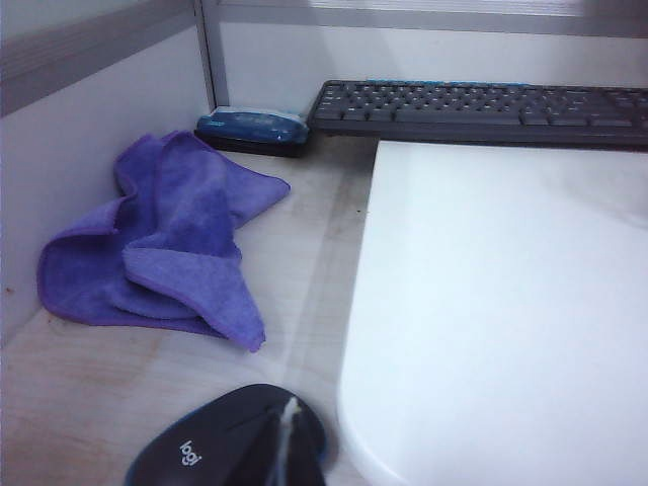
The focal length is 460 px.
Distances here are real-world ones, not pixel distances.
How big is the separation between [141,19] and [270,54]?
155 mm

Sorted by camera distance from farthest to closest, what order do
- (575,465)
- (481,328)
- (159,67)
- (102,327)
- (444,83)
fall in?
(444,83)
(159,67)
(102,327)
(481,328)
(575,465)

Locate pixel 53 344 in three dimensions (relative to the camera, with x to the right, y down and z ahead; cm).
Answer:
(-17.8, 6.4, 29.5)

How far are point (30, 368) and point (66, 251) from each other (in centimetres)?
8.5

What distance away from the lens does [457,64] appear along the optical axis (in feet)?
1.681

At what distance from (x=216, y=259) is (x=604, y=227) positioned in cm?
26.5

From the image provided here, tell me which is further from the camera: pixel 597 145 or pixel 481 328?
pixel 597 145

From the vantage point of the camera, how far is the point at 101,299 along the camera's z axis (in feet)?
1.014

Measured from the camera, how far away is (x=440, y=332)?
23.2 centimetres

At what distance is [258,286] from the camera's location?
1.126ft

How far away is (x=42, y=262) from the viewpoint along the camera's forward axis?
12.48 inches

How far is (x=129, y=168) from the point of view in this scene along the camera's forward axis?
0.390 meters

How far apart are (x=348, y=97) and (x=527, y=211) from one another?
0.736ft

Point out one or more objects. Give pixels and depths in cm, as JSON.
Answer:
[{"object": "black mouse", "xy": [219, 440], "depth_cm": 20.5}, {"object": "purple cloth", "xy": [167, 242], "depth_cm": 32.5}]

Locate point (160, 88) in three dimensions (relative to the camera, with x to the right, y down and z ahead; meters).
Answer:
(-0.168, -0.152, 0.450)

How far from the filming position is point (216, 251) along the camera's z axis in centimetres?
34.8

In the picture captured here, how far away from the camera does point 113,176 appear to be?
1.279 feet

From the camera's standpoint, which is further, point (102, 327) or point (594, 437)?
point (102, 327)
